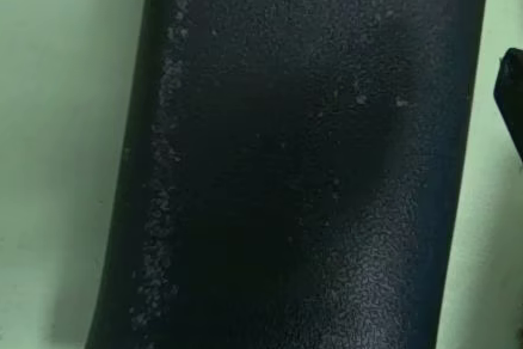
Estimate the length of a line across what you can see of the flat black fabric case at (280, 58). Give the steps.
Real span ~ 6.7 cm
Edges: (140, 39), (472, 86)
Apparent span = sqrt((472 - 140)**2 + (86 - 39)**2) = 335 px
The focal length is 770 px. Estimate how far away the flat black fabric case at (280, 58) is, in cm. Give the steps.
Distance = focal length * real span / apparent span = 770 * 6.7 / 335 = 15.4 cm
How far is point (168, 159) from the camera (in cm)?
15.0
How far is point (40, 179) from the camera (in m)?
0.18
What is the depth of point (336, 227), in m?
0.15
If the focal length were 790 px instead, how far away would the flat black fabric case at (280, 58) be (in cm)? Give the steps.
Distance = focal length * real span / apparent span = 790 * 6.7 / 335 = 15.8 cm
